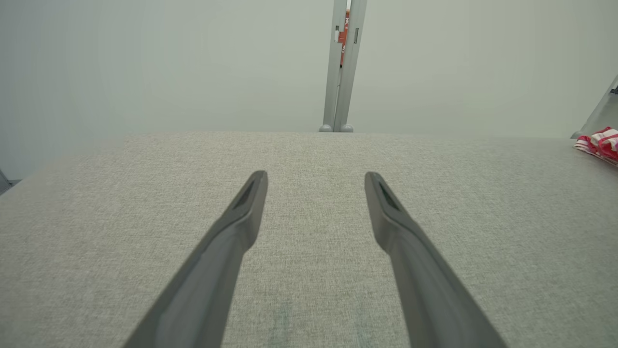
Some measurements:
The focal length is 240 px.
Prompt: What is the distance between the camera and pixel (387, 268)? Reply in plain English.
Response: The scene depth at pixel (387, 268) is 0.178 metres.

Prompt: Based on this photo, what's the distance between the grey upright post at (341, 73) and pixel (537, 292)? Reply in plain English. If something is missing from the image, reply "none".
Response: Measured in 3D, the distance from the grey upright post at (341, 73) to pixel (537, 292) is 0.587 metres.

Prompt: If you measured straight from pixel (166, 250) to pixel (471, 334) with a ruler, what would you get? Reply in plain English.
Response: The actual distance between pixel (166, 250) and pixel (471, 334) is close to 0.200 metres.

